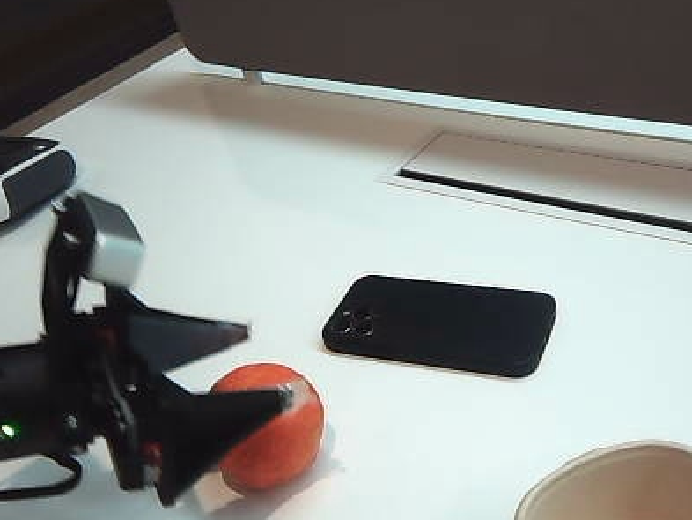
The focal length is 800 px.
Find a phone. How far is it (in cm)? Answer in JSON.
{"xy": [418, 321], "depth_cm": 58.7}
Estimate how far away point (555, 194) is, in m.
0.714
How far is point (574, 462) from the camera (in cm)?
42.0
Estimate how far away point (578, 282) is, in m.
0.612
